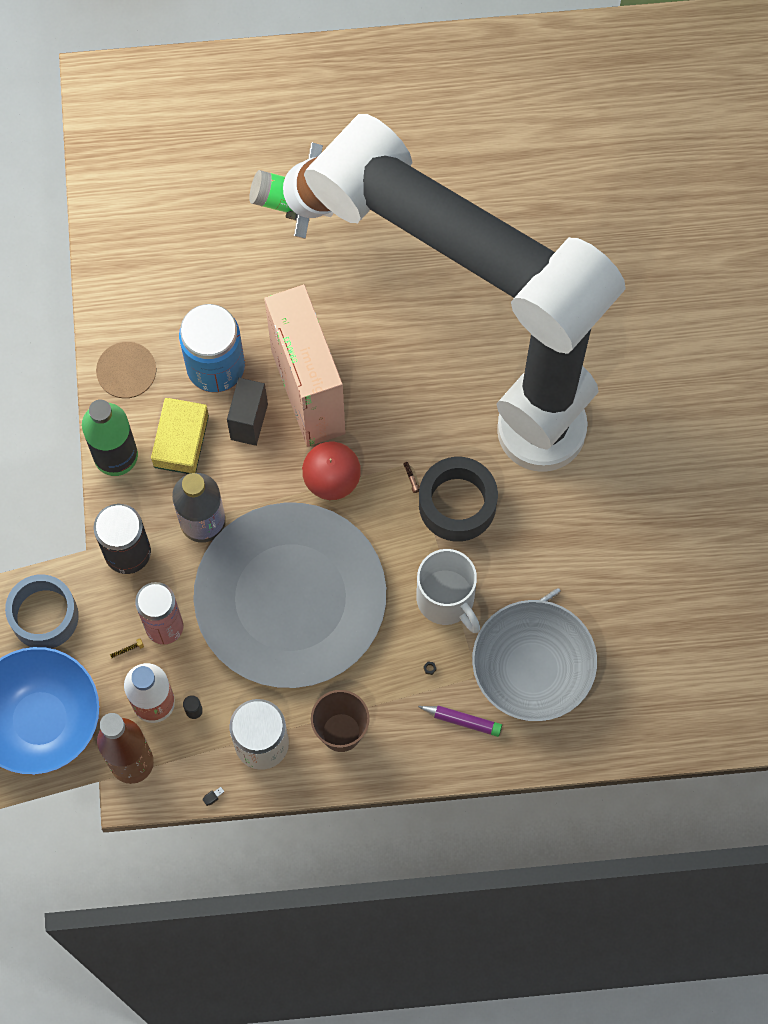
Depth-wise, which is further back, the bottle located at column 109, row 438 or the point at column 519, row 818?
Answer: My answer is the point at column 519, row 818.
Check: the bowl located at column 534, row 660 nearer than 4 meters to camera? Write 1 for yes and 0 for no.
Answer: 1
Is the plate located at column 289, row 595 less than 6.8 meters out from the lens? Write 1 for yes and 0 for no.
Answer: 1
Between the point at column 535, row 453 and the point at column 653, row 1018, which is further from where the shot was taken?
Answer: The point at column 653, row 1018 is further away.
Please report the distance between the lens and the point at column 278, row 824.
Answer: 3.75 meters.
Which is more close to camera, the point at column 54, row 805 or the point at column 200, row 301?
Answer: That would be the point at column 200, row 301.
